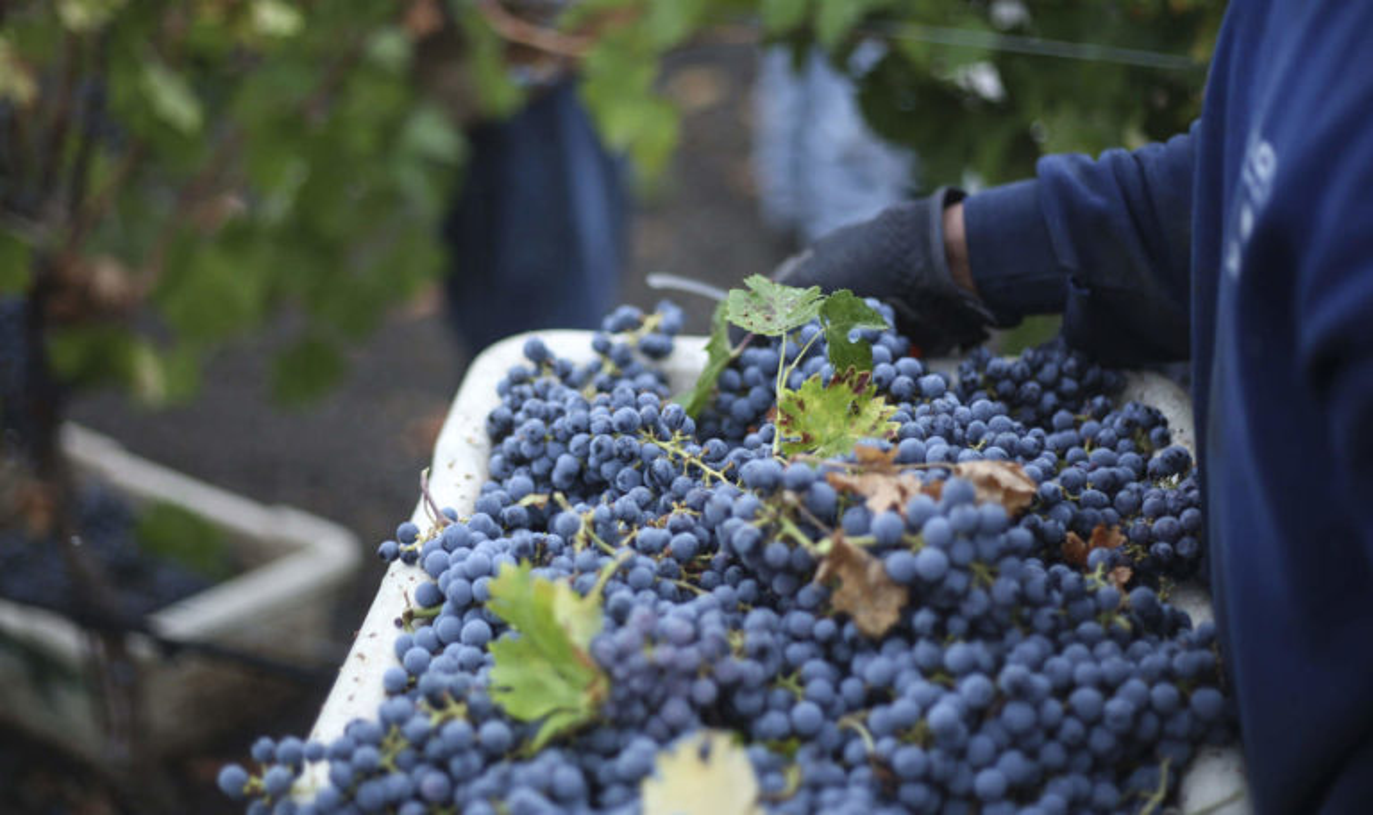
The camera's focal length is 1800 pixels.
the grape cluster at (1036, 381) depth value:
113 cm
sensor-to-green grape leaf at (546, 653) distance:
91 cm
